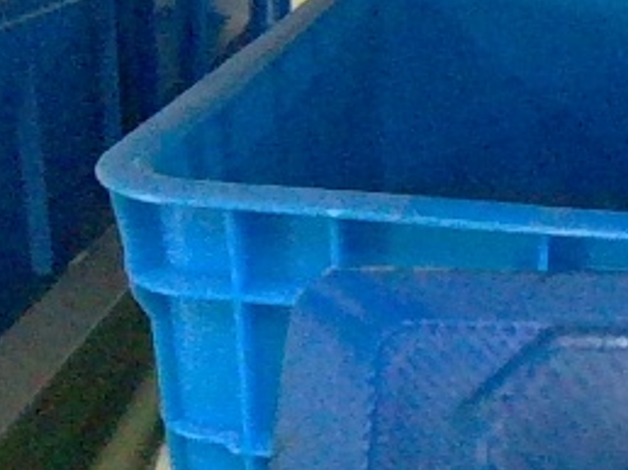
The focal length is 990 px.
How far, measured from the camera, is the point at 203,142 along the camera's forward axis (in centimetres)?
30.9

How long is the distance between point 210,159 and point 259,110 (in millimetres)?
59

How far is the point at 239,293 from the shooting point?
0.838 feet

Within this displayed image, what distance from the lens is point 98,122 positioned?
626 millimetres

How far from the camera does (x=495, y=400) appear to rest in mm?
76

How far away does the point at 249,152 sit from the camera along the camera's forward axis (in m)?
0.358

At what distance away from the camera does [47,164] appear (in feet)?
1.843

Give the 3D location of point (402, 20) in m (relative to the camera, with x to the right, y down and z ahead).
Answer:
(0.058, -0.138, 0.633)

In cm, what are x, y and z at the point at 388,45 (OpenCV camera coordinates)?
(4.9, -12.3, 64.0)

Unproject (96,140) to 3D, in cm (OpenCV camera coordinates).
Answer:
(-12.7, -5.7, 62.4)

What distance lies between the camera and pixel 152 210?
0.847 ft

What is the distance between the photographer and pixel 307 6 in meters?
0.487

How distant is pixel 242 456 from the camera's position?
0.281 meters

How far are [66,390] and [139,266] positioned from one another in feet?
0.672
